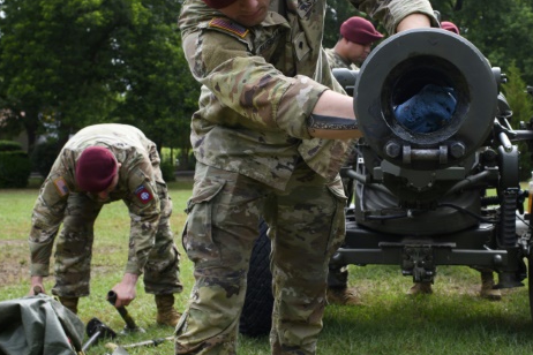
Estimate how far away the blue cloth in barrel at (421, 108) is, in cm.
226.0
